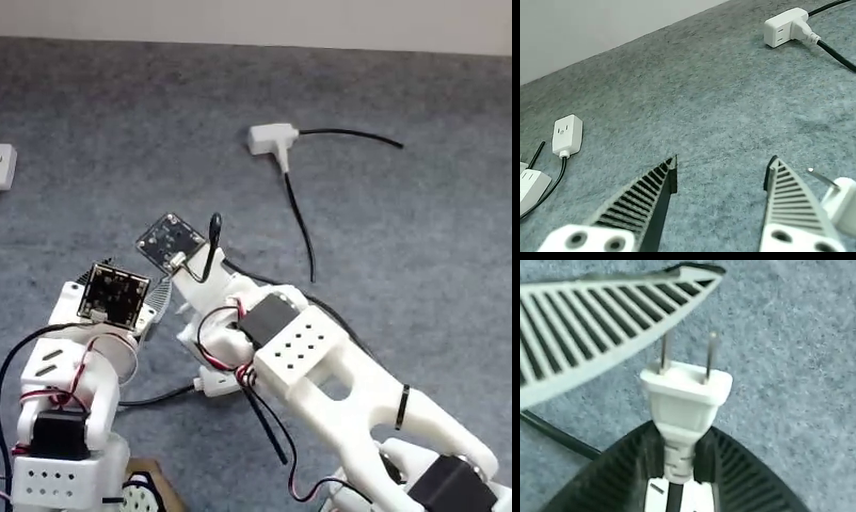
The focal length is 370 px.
The point at (558, 459) lies at a distance from the plug located at (684, 391) of about 11.3 cm.
The plug located at (684, 391) appears at a camera distance of 10.6 cm.
The segment joining the point at (800, 494) and the point at (843, 306) has a length of 10.4 cm.
From the camera's viewpoint, the farther of the point at (679, 397) and the point at (800, 494) is the point at (800, 494).
Out of the point at (520, 350) and the point at (843, 306), the one further from the camera is the point at (843, 306).
The z-distance from the camera to the point at (748, 346) is 19.9 cm.
